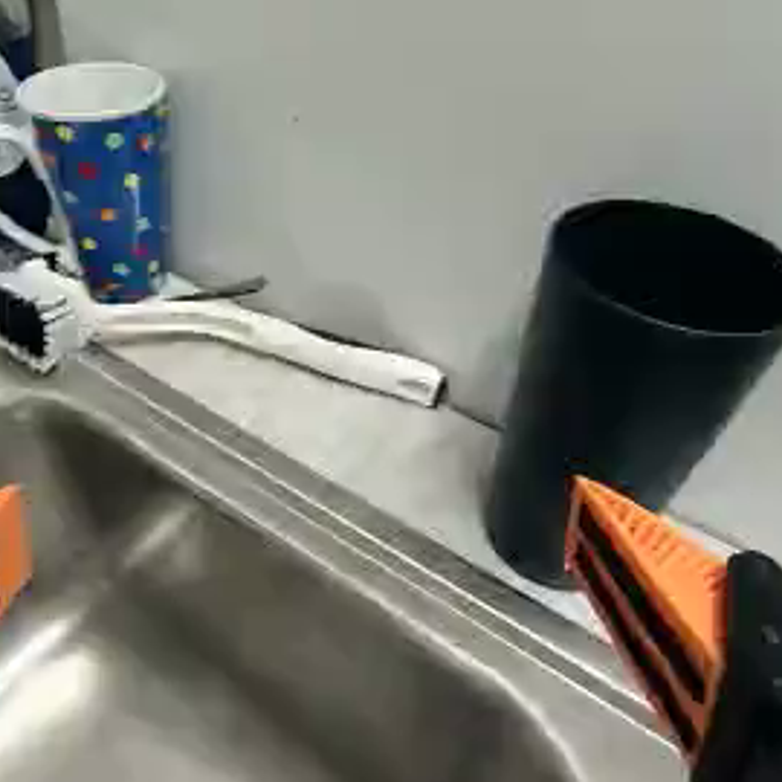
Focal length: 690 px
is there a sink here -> yes
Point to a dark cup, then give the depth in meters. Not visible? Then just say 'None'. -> <598, 421>, 0.253 m
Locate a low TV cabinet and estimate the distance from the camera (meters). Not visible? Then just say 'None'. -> None
